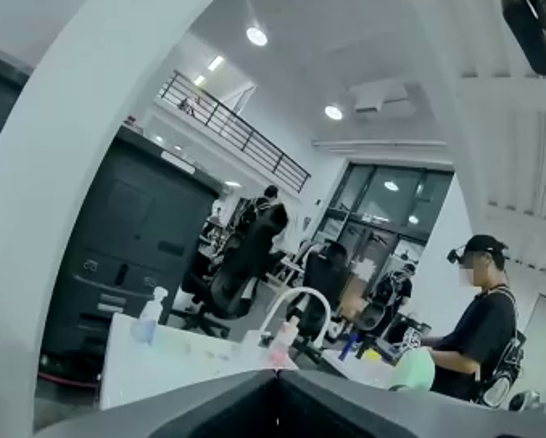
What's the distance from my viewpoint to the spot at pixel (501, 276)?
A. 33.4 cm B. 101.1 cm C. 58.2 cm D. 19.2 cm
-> B
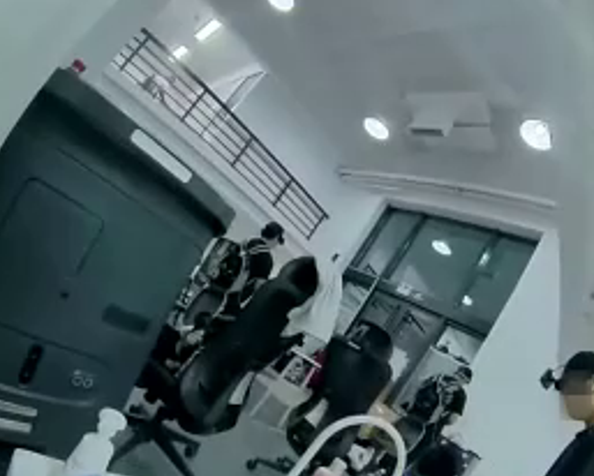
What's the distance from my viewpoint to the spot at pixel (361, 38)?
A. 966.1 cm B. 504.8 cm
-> B
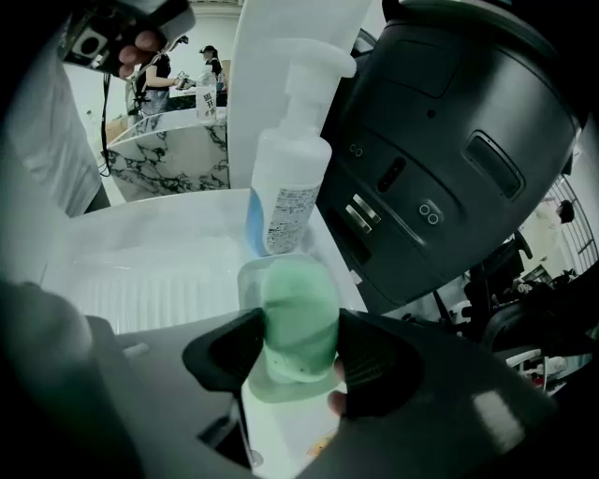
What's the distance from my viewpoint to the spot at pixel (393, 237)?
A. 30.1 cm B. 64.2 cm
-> A
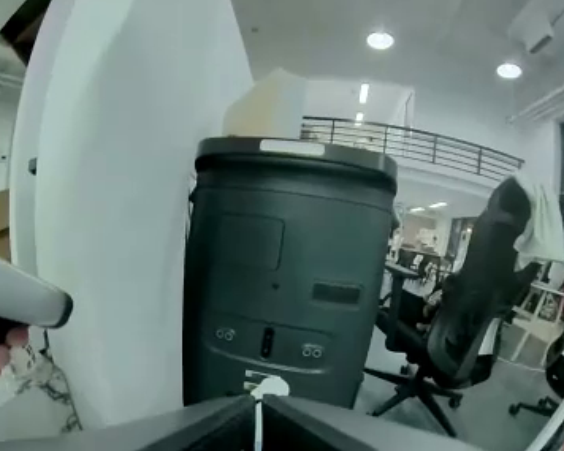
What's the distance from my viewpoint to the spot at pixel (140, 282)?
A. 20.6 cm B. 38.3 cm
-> B
